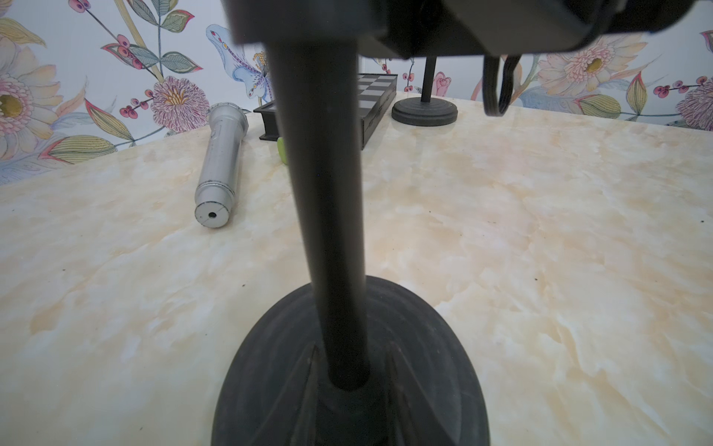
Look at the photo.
* **jaw tips to the stand located at (427, 112) forward along the gripper's pointing direction:** 37.6 cm
* **planar end effector move to the stand located at (427, 112):** right: 12.2 cm, then up: 4.7 cm
